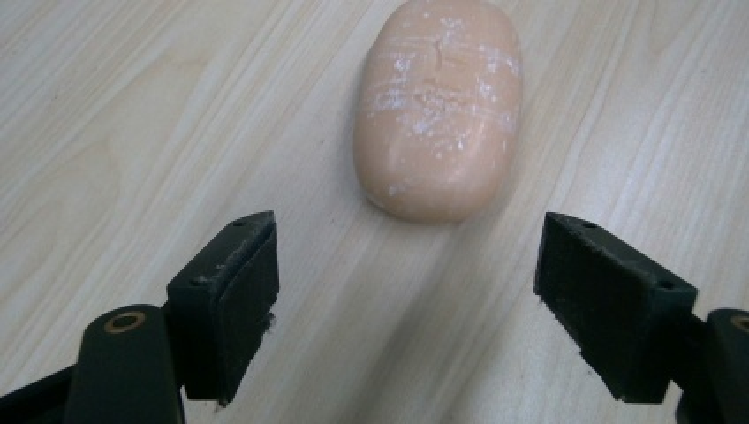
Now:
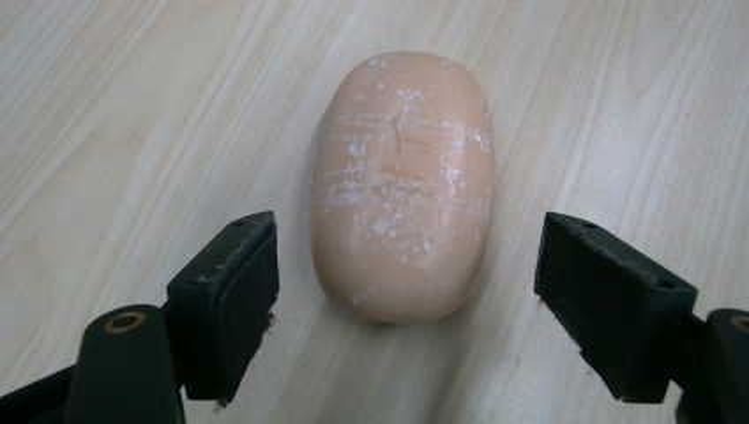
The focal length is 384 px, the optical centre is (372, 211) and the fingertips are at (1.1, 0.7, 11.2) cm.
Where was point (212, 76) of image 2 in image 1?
[271, 13]
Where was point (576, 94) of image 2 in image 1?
[599, 49]
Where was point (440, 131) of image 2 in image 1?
[477, 54]
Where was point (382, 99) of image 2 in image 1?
[427, 25]
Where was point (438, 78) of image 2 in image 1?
[478, 12]
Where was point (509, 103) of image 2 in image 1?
[537, 50]
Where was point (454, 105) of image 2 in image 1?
[491, 34]
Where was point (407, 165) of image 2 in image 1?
[446, 79]
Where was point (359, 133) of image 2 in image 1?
[405, 52]
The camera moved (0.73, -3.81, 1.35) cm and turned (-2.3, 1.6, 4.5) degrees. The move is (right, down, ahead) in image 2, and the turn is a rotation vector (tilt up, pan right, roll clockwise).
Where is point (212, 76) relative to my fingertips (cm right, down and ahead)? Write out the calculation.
In image 1: (271, 13)
Lens distortion: small
With the camera's turn undone = (271, 13) rotated by (2.3, -1.6, -4.5) degrees = (241, 1)
Shift in y = 1 - 76 = -75 px
Pixels from centre = 1 - 211 = -210 px
Depth = (focal length · move down - pixels from centre · move ahead) / shift = (384 · (-3.81) - (-210) · 1.35) / (-75) = (-1463.04 - (-283.5)) / (-75) = -1179.54 / (-75) = 15.7 cm
Right of the camera = (x - centre x) · depth / focal length = (212 - 372) · 15.7 / 384 = -6.5 cm
Down from the camera = (y - centre y) · depth / focal length = (76 - 211) · 15.7 / 384 = -5.5 cm
Offset = (right, down, depth) - fingertips = (-6.5, -5.5, 15.7) - (1.1, 0.7, 11.2) = (-7.6, -6.2, 4.5) cm
Would the fingertips close on that exact spot? no
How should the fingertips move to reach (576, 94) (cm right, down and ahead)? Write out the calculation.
In image 1: (599, 49)
Lens distortion: small
With the camera's turn undone = (599, 49) rotated by (2.3, -1.6, -4.5) degrees = (575, 16)
Shift in y = 16 - 94 = -78 px
Pixels from centre = 16 - 211 = -195 px
Depth = (focal length · move down - pixels from centre · move ahead) / shift = (384 · (-3.81) - (-195) · 1.35) / (-78) = (-1463.04 - (-263.25)) / (-78) = -1199.79 / (-78) = 15.4 cm
Right of the camera = (x - centre x) · depth / focal length = (576 - 372) · 15.4 / 384 = 8.2 cm
Down from the camera = (y - centre y) · depth / focal length = (94 - 211) · 15.4 / 384 = -4.7 cm
Offset = (right, down, depth) - fingertips = (8.2, -4.7, 15.4) - (1.1, 0.7, 11.2) = (7.1, -5.4, 4.2) cm
Would the fingertips close on that exact spot? no
